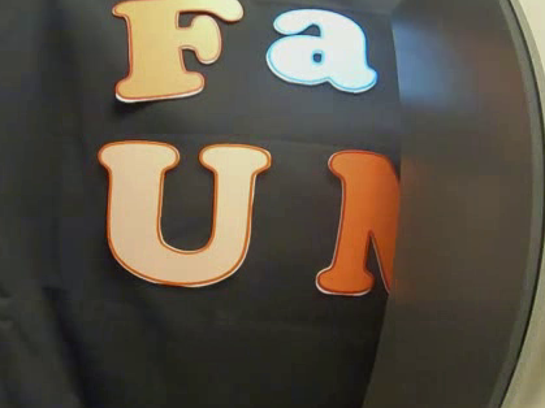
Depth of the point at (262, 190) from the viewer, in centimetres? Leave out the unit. 81.2
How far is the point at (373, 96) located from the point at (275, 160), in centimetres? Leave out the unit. 27.9
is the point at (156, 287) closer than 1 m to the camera Yes
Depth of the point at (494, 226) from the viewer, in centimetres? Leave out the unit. 41.1
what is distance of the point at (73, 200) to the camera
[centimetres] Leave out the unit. 78.5
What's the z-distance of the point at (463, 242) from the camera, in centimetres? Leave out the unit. 47.3
